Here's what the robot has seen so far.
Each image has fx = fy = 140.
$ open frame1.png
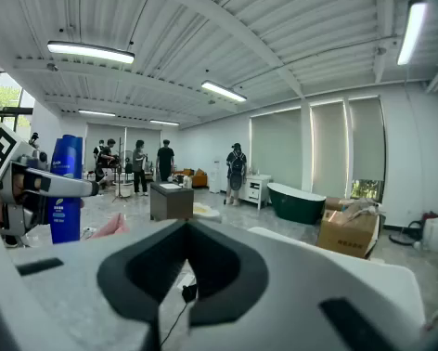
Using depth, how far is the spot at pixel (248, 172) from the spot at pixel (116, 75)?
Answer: 3.89 meters
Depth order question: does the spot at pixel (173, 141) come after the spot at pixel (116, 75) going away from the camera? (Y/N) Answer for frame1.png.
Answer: Y
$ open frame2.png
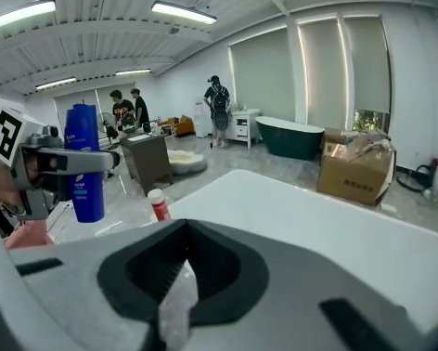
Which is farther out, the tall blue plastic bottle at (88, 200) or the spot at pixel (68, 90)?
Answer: the spot at pixel (68, 90)
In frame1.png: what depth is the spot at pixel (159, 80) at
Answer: 2.19 meters
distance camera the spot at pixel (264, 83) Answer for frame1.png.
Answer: 2.62 meters
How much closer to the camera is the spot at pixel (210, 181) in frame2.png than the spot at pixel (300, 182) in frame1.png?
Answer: 1.26 meters
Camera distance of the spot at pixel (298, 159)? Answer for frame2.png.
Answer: 2.41 meters
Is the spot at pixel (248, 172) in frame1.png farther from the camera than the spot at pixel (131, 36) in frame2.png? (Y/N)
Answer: Y
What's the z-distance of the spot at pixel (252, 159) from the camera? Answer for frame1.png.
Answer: 4.17 meters
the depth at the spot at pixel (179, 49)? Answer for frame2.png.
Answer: 2.93 meters
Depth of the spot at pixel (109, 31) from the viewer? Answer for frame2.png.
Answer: 1.06 meters
